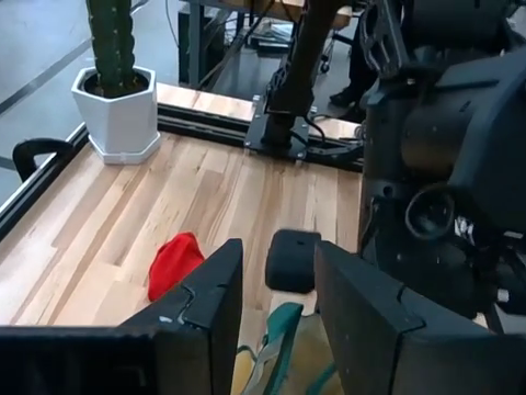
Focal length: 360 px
- My camera shows the bag at pixel (292, 369); should I move up or down in this frame to point straight at it?
= down
- Still short of the bag at pixel (292, 369) after the jaws advance 4.4 inches straight ahead? Write 1 for yes and 0 for no.
= 1
- The gripper needs to line up with the bag at pixel (292, 369); what side-to-side move does that take (inches)? Number only. Use signs: + is right.
= +1.2
